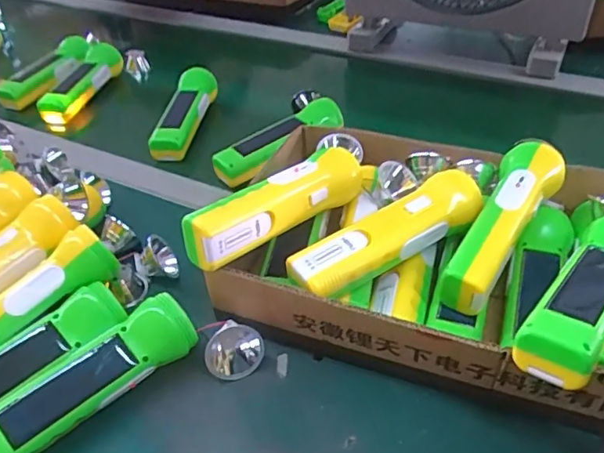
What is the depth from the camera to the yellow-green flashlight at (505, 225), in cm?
42.1
